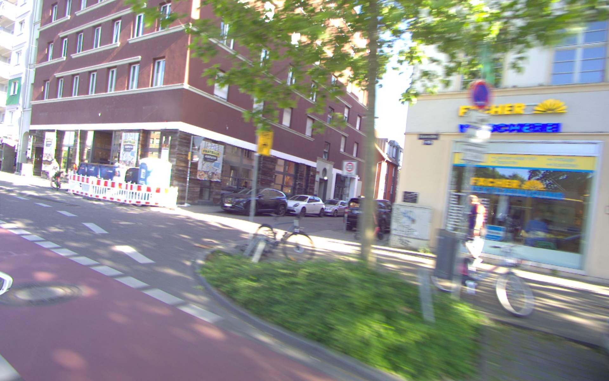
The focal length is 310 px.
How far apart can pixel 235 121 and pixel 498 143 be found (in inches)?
606

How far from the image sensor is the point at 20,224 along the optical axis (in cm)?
758

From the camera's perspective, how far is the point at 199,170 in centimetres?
1817

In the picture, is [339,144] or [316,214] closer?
[316,214]

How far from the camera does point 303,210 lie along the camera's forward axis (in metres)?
20.8

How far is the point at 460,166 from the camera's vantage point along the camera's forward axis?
9730 mm

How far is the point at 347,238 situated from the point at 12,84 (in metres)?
37.4

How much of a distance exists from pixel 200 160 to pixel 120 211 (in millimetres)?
5521

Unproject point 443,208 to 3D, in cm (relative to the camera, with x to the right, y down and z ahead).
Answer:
(440, 27, 999)

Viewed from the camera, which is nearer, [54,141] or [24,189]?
[24,189]

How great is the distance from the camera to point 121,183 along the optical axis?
16245 millimetres

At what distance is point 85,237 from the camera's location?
715cm

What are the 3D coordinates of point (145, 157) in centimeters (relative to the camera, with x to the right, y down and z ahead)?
(-975, -241, 1898)

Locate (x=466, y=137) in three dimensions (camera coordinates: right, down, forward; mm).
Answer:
(2293, -840, 4459)

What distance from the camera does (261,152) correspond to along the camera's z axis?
7264mm

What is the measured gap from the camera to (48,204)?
13.2 metres

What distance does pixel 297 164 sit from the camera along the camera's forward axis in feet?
89.1

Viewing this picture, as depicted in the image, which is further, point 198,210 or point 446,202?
point 198,210

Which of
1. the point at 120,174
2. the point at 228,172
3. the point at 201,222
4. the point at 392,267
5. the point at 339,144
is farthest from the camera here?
the point at 228,172

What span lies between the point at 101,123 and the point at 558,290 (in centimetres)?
2500

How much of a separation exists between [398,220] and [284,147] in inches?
635

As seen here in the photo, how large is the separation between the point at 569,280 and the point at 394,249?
4.47 m

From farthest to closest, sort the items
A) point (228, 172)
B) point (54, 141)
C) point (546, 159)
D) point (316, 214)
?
point (228, 172) → point (54, 141) → point (316, 214) → point (546, 159)
